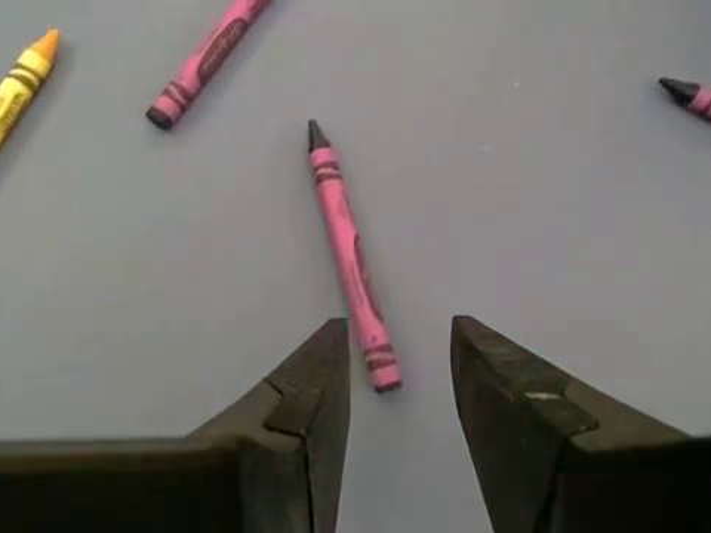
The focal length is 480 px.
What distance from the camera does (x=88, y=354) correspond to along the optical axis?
13.9cm

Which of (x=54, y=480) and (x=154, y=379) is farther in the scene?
(x=154, y=379)

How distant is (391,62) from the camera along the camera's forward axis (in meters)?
0.175

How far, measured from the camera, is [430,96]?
0.173m

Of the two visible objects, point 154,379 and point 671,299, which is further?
point 671,299

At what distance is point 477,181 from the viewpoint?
16.5 centimetres

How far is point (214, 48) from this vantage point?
16.4cm

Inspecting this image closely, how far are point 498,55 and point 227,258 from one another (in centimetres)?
12.4

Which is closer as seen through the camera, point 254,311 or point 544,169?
point 254,311

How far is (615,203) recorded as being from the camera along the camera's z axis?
0.167 m

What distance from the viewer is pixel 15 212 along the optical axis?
0.488 feet

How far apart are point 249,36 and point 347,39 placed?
0.035 metres

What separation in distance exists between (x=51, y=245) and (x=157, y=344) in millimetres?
47

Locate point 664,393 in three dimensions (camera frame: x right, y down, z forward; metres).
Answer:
(0.096, 0.040, 0.150)

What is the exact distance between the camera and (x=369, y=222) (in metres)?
0.158

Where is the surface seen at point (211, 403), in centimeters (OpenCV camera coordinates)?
(-4.2, 3.9, 13.9)

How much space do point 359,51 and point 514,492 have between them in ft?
0.504

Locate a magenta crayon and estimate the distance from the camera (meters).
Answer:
(350, 258), 0.146 meters
